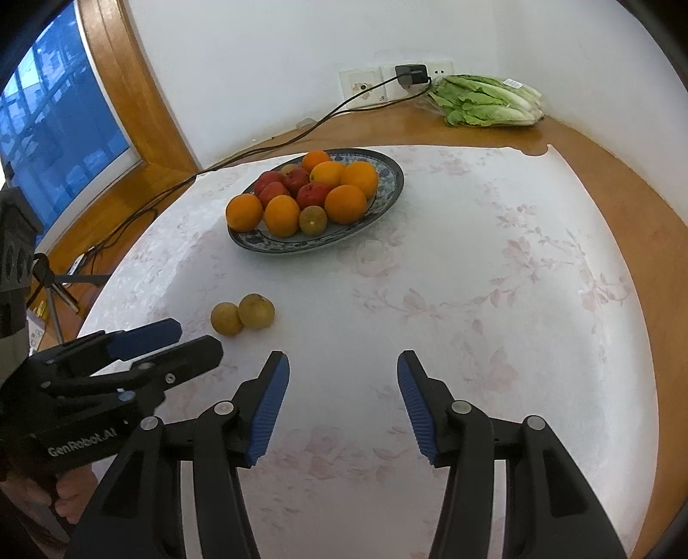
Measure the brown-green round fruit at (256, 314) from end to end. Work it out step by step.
Physical size ≈ 2.3 cm
Opposite edges: (256, 293), (256, 329)
Apparent size = 329 − 293 = 36 px
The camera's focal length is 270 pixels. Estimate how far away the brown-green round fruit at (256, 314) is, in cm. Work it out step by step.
Depth = focal length × physical size ÷ apparent size = 270 × 2.3 ÷ 36 = 17.2 cm
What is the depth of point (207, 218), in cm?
29.6
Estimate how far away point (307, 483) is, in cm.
11.2
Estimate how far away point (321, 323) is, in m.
0.171
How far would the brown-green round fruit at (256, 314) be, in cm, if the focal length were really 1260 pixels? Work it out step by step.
Depth = focal length × physical size ÷ apparent size = 1260 × 2.3 ÷ 36 = 80.5 cm
